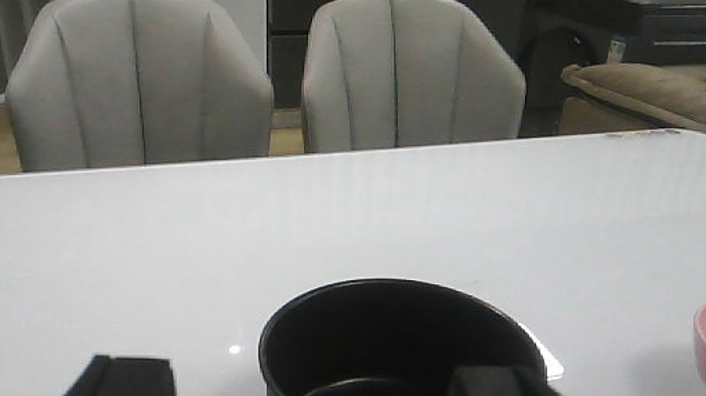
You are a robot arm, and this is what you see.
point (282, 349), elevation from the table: 6cm
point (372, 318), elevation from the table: 6cm
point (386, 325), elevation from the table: 6cm
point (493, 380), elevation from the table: 26cm
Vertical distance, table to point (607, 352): 0cm
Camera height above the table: 33cm
